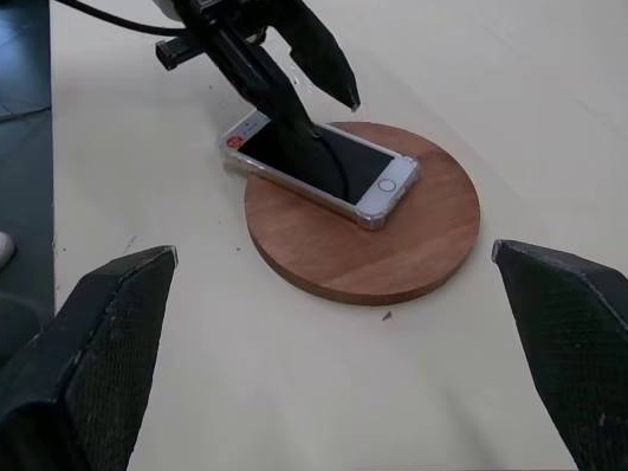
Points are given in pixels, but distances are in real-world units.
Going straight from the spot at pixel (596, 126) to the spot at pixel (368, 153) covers 18.5 centimetres.
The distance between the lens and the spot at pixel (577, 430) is 7.8 centimetres.
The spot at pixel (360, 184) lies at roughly 27.6 centimetres from the camera.
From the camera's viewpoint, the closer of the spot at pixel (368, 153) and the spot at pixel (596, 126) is the spot at pixel (368, 153).
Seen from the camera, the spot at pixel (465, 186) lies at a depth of 28.9 centimetres.
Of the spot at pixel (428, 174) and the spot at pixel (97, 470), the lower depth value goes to the spot at pixel (97, 470).
